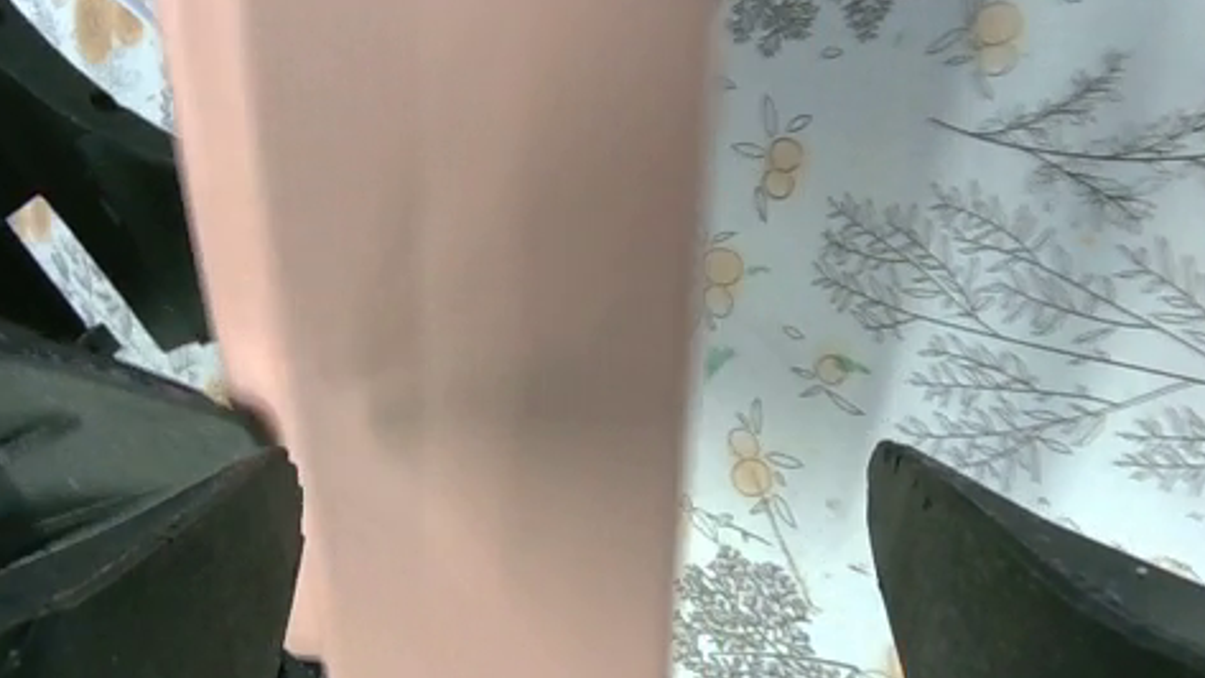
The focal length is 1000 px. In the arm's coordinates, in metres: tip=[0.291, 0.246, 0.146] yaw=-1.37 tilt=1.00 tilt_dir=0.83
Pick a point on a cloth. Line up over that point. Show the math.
Cloth: pixel (1053, 233)
Going straight down, the gripper lands at: (641, 457)
Offset right in the image ~ 0.024 m
Offset up in the image ~ 0.035 m
Image right, in the arm's axes = (cos(yaw), sin(yaw)) = (cos(-1.37), sin(-1.37)) = (0.199, -0.980)
Image up, in the arm's axes = (-sin(yaw), cos(yaw)) = (0.980, 0.199)
Move = offset right * image right + offset up * image up = 0.024 * (0.199, -0.980) + 0.035 * (0.980, 0.199) = (0.039, -0.017) m
Target = tip + move = (0.291, 0.246) + (0.039, -0.017) = (0.330, 0.229) m
Distance to move = sqrt(0.039**2 + (-0.017)**2) = 0.043 m
Lined up before the move (within 0.02 m)? 0.043 >= 0.02, so no
